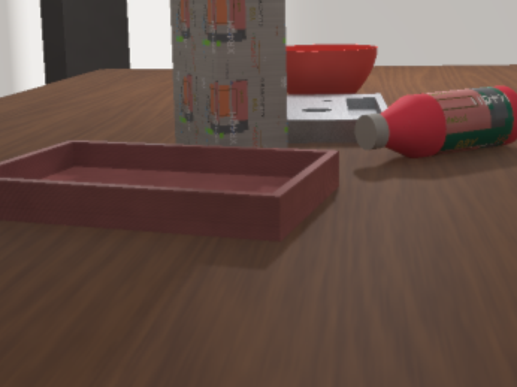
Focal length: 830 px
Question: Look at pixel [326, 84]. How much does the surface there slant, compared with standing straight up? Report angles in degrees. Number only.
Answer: 33

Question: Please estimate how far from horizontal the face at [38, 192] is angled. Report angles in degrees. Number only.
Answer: 90

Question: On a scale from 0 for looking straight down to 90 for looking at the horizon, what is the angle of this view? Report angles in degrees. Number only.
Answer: 76

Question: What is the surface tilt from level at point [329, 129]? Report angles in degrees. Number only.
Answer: 90

